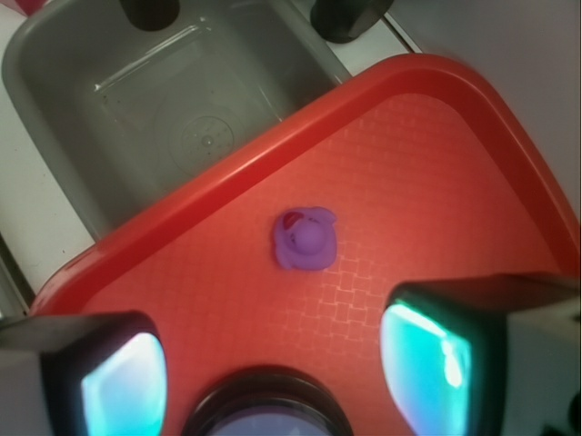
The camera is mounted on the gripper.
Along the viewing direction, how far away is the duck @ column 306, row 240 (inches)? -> 5.5 in.
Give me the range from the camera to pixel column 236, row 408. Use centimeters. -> 12.3 cm.
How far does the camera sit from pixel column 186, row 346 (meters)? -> 0.149 m.
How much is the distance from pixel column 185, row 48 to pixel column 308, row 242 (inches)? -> 5.4 in.
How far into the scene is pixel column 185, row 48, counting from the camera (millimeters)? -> 174 mm.
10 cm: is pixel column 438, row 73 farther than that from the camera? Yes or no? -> Yes.
